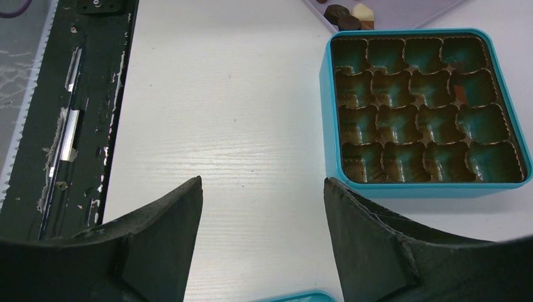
- The lilac tray seen at [398, 14] would end up on which side, left or right, if the picture were turned through 180°?
= left
- After a top-bottom mirror of this image, would the chocolate seen at [349, 22] sit in the right or left half?
= right
